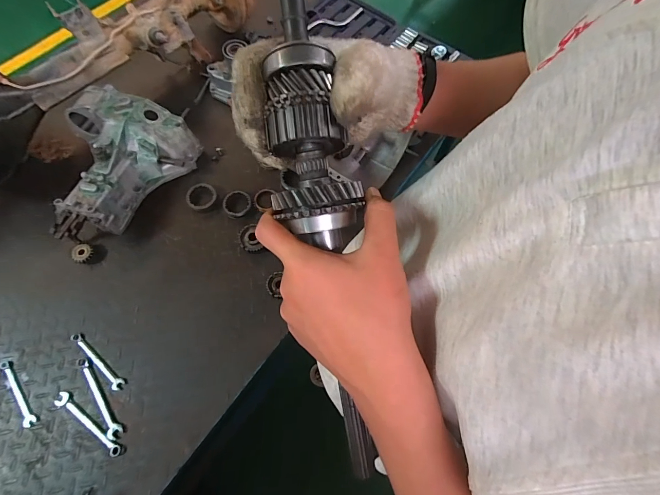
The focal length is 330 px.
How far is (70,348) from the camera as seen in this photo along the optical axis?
0.678 meters

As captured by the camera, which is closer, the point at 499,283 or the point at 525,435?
the point at 525,435

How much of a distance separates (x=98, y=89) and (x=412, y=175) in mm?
784

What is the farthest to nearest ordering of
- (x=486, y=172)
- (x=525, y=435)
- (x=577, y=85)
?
(x=486, y=172) > (x=577, y=85) > (x=525, y=435)

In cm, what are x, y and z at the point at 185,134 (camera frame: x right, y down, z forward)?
(-35.4, -27.6, 80.4)

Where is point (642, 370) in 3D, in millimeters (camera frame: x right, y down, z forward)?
(121, 48, 127)

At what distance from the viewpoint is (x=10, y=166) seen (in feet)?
2.494

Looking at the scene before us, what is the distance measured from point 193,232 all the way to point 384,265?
678mm

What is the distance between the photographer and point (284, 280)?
8.81 inches

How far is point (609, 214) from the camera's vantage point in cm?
14.6

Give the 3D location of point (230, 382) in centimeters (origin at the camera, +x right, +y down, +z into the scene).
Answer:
(-19.8, 26.9, 65.4)

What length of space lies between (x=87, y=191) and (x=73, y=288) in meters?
0.216

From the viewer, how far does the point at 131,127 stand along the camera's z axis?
0.735 meters

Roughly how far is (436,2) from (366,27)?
4.512ft

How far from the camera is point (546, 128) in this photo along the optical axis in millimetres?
190

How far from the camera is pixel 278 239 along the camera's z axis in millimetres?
224

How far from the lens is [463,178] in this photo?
23.9cm

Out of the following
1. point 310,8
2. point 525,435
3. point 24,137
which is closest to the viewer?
point 525,435

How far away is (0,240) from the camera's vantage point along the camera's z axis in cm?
76.2

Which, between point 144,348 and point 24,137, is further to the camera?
point 24,137

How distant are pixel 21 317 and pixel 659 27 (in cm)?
98.8

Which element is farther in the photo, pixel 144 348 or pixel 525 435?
pixel 144 348

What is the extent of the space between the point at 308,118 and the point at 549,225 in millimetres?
151
